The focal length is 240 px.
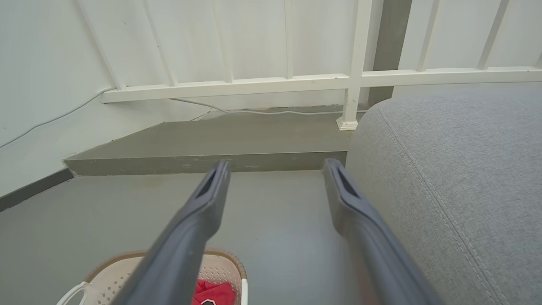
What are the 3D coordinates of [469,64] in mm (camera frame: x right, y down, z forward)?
(652, -289, 756)

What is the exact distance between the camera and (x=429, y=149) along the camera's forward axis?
30.1 cm

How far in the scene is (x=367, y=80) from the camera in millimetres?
738

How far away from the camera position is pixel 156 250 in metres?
0.064

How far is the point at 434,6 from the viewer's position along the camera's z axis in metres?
0.627

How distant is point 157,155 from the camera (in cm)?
79.9

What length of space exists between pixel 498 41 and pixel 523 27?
7.6cm

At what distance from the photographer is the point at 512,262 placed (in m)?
0.181

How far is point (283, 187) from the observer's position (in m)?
0.721

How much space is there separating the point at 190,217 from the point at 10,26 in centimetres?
94.3

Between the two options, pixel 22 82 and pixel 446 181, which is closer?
pixel 446 181

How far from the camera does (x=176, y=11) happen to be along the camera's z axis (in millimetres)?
812

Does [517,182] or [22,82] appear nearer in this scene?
[517,182]

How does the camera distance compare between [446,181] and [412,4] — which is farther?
[412,4]

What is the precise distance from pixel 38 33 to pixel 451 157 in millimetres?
1023

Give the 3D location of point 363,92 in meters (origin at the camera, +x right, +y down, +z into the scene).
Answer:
(0.396, -0.257, 1.011)

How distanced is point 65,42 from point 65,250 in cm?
61.1

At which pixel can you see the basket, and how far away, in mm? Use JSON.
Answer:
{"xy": [230, 268], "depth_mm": 414}
